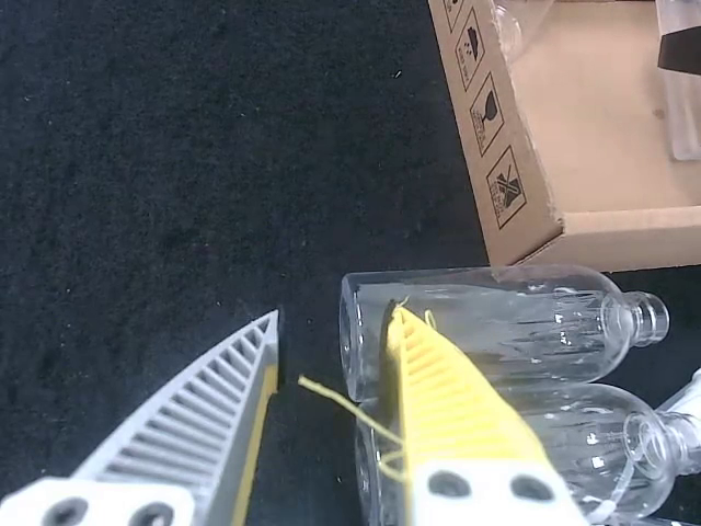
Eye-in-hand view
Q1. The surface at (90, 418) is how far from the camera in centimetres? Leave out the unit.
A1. 17.5

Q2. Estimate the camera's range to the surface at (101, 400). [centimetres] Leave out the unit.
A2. 17.7

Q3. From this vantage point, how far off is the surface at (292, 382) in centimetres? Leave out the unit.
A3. 18.7

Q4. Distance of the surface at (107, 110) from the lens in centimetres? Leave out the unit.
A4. 22.8

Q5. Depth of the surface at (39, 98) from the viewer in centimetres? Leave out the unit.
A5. 22.8

